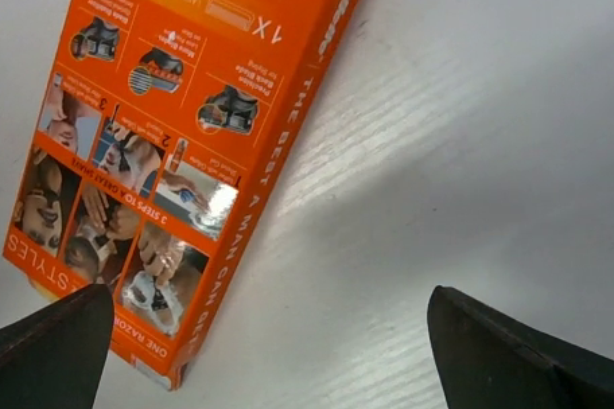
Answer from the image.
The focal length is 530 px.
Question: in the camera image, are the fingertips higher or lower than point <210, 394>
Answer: Higher.

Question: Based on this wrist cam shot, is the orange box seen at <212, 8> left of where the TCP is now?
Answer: Yes.

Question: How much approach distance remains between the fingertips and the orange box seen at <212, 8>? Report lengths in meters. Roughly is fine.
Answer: ~0.09 m.

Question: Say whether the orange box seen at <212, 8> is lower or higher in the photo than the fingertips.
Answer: Higher.

